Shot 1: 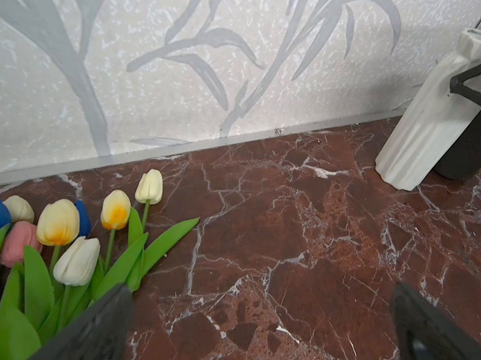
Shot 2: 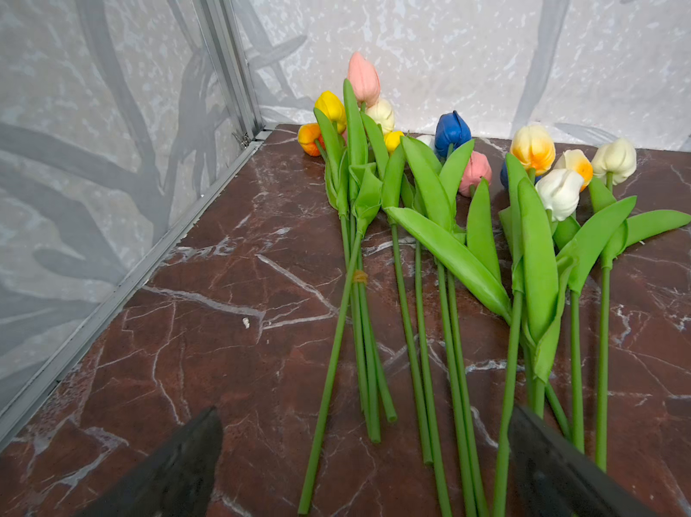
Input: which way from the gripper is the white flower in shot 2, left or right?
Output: Right
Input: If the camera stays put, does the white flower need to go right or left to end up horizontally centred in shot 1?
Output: Right
